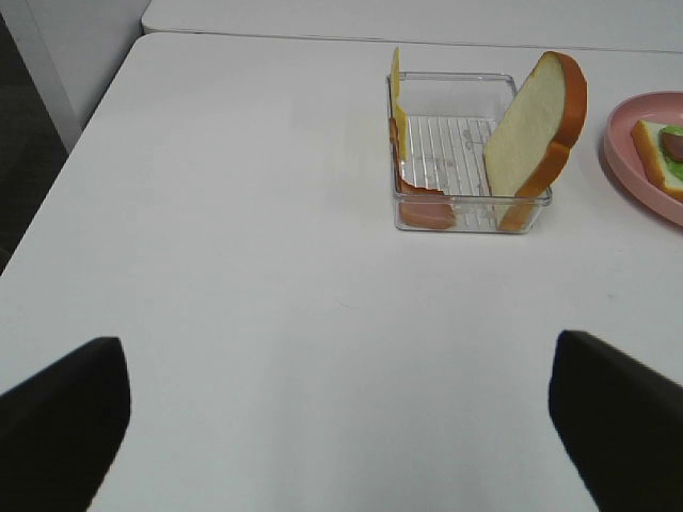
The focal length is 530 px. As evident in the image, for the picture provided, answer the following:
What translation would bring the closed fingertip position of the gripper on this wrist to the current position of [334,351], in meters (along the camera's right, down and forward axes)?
(-0.004, 0.057, 0.272)

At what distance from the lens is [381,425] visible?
357 mm

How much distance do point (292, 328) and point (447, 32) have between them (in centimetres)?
49.2

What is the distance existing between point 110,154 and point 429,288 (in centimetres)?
34.3

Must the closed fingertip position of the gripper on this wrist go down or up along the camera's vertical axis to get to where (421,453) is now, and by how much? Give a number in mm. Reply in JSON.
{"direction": "down", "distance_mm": 112}

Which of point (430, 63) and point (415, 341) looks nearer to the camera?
point (415, 341)

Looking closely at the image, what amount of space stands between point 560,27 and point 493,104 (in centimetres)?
24.2

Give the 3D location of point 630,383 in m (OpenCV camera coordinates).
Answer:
(0.051, 0.027, 0.093)

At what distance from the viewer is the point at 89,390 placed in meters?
0.102

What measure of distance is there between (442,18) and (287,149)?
0.346 m

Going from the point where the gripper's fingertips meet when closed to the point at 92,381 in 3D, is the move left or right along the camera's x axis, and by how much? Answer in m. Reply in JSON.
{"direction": "left", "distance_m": 0.048}

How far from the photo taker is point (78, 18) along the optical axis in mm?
567

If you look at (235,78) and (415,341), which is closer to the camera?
(415,341)

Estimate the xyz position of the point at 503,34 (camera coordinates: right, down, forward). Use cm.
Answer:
(21.9, -26.5, 71.0)

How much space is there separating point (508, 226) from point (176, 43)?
477 mm

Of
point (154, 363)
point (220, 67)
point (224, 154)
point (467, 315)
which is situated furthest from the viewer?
point (220, 67)

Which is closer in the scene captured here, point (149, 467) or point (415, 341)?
point (149, 467)

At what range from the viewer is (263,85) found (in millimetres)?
619

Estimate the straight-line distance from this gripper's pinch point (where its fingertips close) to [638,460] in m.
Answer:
0.060

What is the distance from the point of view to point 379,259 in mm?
453

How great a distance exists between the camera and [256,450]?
1.129ft

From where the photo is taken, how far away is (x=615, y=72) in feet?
2.165

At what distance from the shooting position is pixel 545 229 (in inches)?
19.00

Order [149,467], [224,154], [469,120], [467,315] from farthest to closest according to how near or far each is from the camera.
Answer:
[469,120]
[224,154]
[467,315]
[149,467]

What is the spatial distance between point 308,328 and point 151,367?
11.7 cm

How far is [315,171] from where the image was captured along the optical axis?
1.722ft

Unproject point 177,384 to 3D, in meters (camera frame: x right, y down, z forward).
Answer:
(-0.114, 0.107, 0.373)
